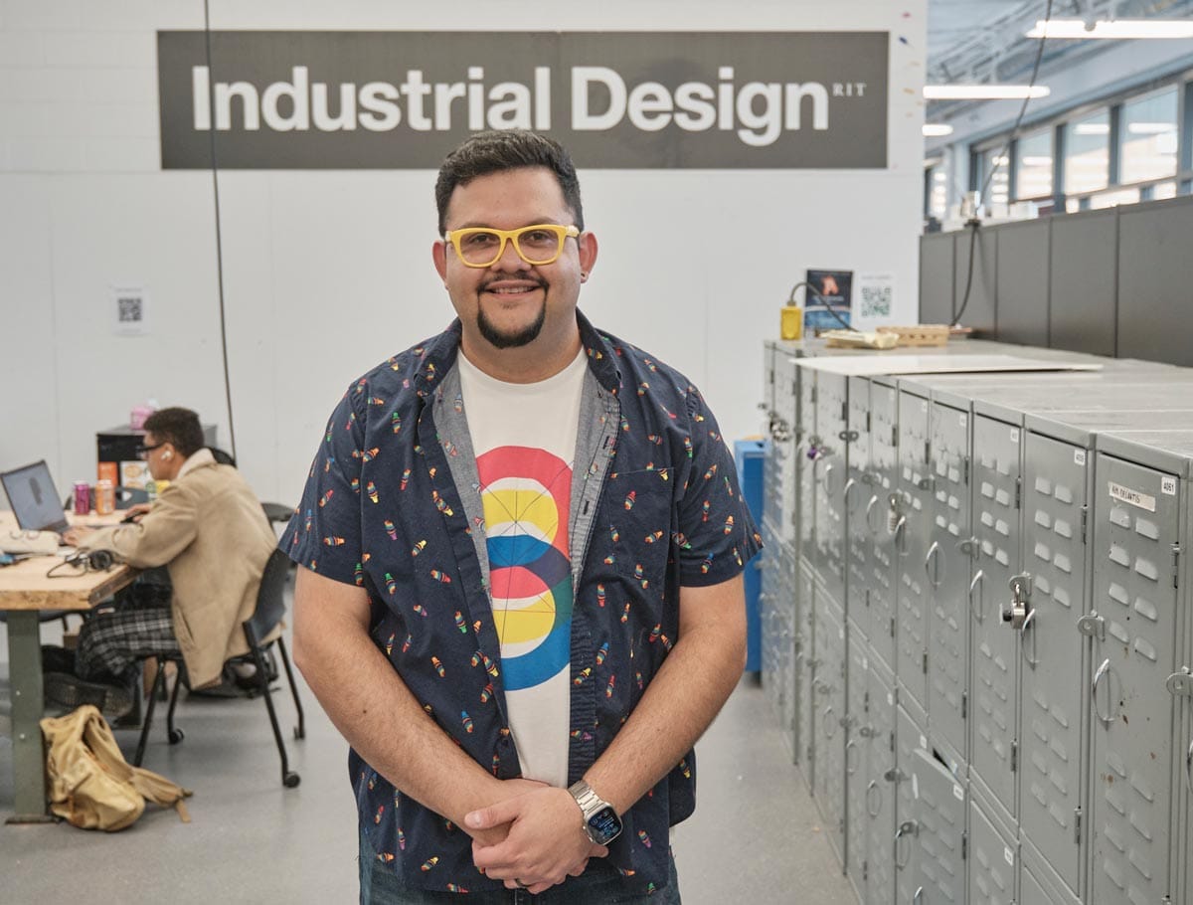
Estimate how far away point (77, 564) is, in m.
4.33
